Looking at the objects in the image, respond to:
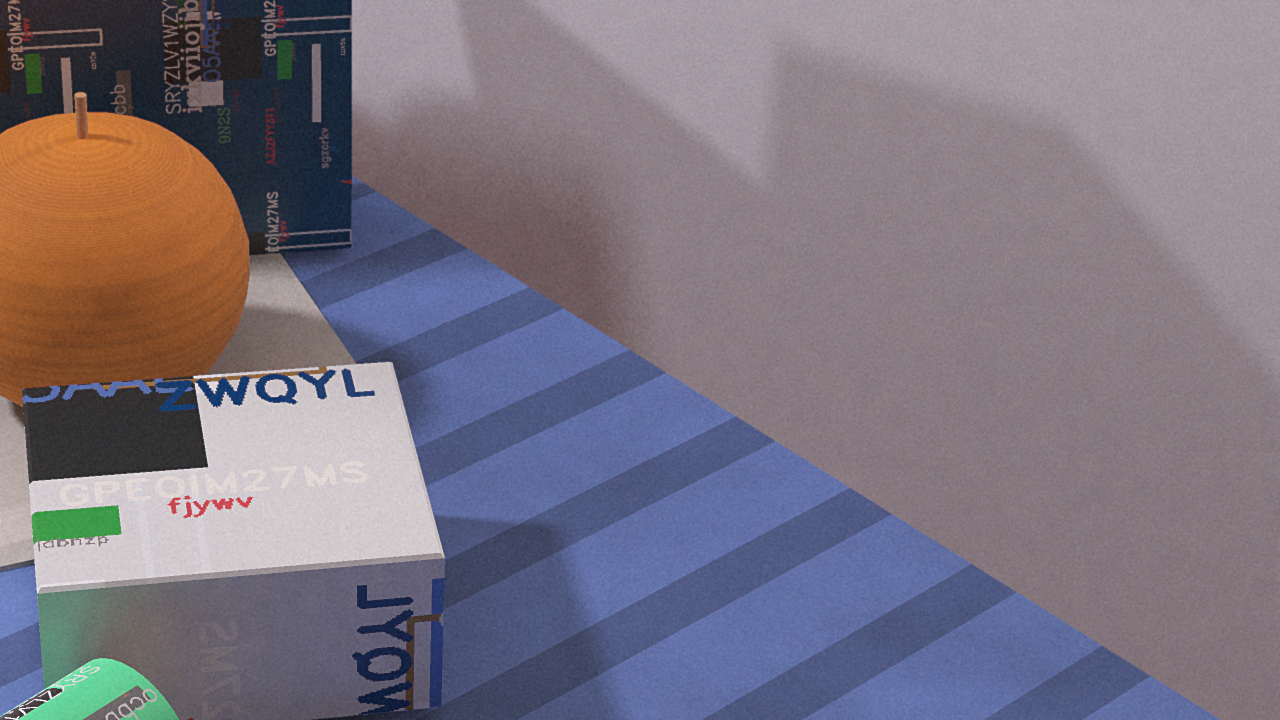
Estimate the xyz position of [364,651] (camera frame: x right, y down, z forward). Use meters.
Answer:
(-0.054, 0.057, 0.557)

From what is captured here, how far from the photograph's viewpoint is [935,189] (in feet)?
3.337

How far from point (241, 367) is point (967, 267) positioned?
0.410m

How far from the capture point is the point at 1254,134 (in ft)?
2.962

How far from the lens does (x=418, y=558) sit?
0.548 meters

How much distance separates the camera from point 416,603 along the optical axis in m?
0.553

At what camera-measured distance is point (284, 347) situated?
676 mm

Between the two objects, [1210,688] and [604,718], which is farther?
[1210,688]

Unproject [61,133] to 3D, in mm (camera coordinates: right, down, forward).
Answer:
(-126, -49, 623)

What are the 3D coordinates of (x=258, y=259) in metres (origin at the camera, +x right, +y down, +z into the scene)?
(-0.095, -0.025, 0.709)

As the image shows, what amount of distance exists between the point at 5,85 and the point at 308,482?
160 millimetres

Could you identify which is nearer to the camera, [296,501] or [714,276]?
[296,501]

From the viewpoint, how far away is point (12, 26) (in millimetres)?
661

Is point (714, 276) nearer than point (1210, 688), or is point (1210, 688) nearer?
point (1210, 688)

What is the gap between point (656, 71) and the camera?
1108mm

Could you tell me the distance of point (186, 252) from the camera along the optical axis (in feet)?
2.021

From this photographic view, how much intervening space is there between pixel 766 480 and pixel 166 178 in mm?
149

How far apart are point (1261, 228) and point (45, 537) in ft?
1.603

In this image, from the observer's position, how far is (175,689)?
0.552 metres

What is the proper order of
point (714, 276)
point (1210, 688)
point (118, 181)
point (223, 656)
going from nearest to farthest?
point (223, 656), point (118, 181), point (1210, 688), point (714, 276)

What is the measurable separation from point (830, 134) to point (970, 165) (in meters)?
0.068

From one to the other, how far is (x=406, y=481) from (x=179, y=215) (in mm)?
91

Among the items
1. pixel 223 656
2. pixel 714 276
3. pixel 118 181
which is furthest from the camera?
pixel 714 276
